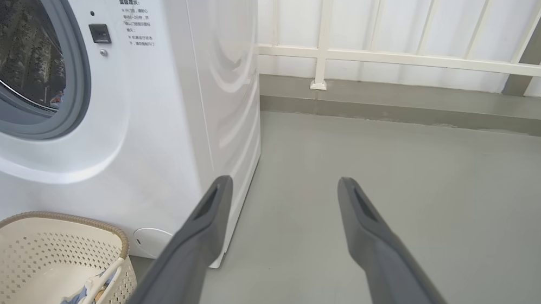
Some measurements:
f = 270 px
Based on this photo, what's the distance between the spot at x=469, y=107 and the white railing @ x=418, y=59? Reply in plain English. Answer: roughly 259 millimeters
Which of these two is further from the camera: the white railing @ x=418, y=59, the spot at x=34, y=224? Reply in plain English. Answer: The white railing @ x=418, y=59 is the farther one.
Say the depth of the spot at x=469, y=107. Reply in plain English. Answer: Approximately 952 millimeters.
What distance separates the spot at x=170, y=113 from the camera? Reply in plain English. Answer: Close to 321 millimeters.
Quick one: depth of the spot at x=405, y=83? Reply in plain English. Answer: I'd say 1142 millimeters.
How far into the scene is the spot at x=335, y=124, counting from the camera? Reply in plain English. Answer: About 976 millimeters from the camera.
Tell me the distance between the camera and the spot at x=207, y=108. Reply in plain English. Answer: It's about 378 millimeters away.
